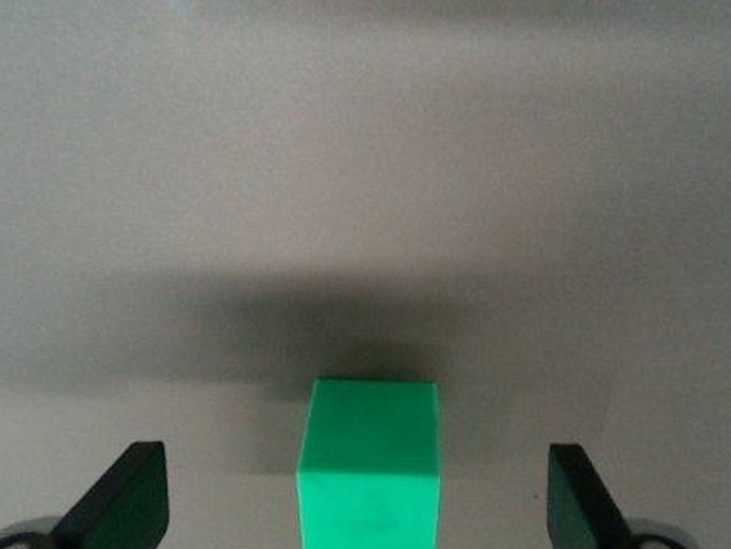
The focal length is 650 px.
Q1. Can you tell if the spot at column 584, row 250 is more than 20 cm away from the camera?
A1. no

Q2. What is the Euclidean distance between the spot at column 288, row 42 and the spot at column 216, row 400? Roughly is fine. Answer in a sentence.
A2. A straight line from the spot at column 288, row 42 to the spot at column 216, row 400 would be 10 cm long.

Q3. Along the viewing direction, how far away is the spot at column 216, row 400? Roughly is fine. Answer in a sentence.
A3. The range from the camera to the spot at column 216, row 400 is 19 cm.

